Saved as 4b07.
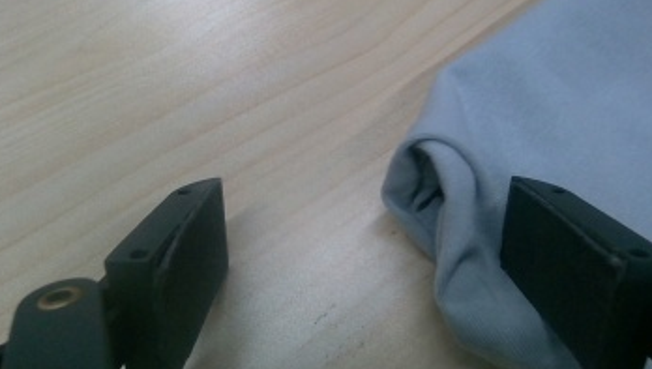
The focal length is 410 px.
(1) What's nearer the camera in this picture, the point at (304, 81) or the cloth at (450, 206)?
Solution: The cloth at (450, 206).
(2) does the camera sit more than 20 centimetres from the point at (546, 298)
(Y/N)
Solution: N.
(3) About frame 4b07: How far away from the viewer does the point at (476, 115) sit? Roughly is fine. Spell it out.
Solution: Eleven centimetres.
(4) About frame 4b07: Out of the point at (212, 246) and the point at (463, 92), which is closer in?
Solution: The point at (212, 246).
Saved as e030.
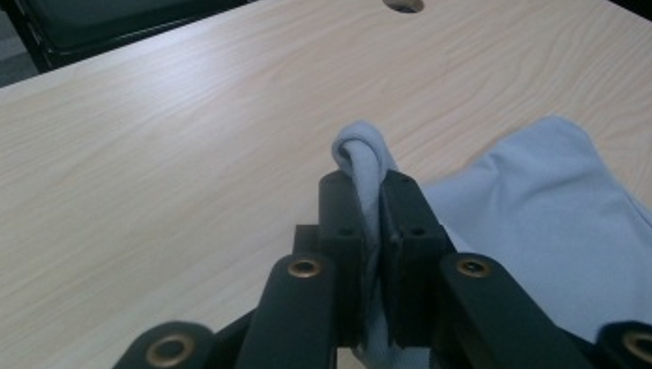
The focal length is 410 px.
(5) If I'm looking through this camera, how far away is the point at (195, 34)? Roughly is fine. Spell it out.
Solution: Thirty-eight centimetres.
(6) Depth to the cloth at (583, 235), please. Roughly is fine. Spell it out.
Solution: Twenty-nine centimetres.
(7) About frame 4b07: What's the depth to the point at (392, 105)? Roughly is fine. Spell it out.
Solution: Thirteen centimetres.
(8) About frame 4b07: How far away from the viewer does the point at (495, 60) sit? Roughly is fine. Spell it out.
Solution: Twelve centimetres.
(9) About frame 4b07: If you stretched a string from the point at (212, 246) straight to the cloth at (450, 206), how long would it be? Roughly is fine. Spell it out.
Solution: Five centimetres.
